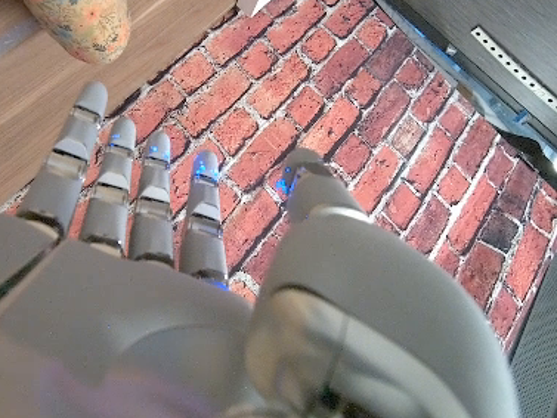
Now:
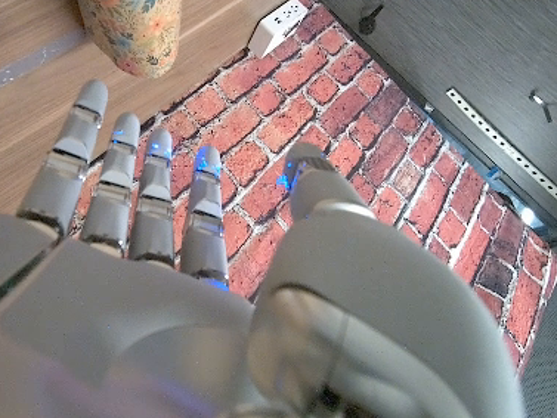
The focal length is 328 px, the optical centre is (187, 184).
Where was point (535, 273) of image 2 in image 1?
[544, 226]
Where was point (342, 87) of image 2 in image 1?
[339, 42]
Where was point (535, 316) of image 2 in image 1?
[538, 270]
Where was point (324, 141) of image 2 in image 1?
[318, 102]
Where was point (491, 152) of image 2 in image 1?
[519, 95]
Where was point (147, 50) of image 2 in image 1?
[89, 39]
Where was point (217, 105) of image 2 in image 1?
[206, 71]
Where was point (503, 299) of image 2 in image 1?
[504, 254]
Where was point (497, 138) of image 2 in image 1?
[526, 79]
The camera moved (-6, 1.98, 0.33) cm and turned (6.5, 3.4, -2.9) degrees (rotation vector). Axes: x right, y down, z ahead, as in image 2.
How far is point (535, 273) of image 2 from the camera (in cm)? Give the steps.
Match in image 1: (544, 226)
Lens distortion: small, but non-square pixels can throw off triangulation
Depth by eye ≈ 76.0 cm
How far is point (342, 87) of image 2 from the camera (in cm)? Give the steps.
Match in image 1: (339, 42)
Lens distortion: small, but non-square pixels can throw off triangulation
Depth by eye ≈ 81.3 cm
